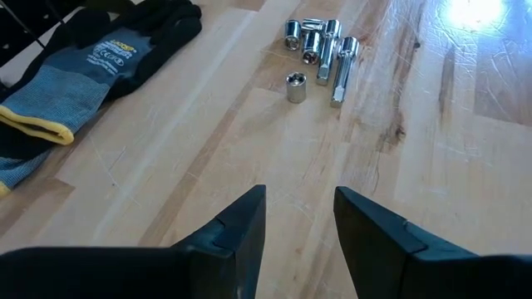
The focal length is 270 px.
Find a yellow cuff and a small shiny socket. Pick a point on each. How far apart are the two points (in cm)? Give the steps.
Yellow cuff: pixel (56, 133), depth: about 21.3 cm
Small shiny socket: pixel (296, 79), depth: about 22.2 cm
Offset across the image: about 19.8 cm
Depth offset = 22.2 - 21.3 = 0.9 cm
Total distance = sqrt(offset across the image^2 + depth offset^2) = sqrt(19.8^2 + 0.9^2) = 19.8 cm
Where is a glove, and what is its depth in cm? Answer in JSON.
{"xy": [95, 71], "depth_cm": 24.4}
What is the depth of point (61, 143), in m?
0.215
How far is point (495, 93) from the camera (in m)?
0.215
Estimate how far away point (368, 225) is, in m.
0.073
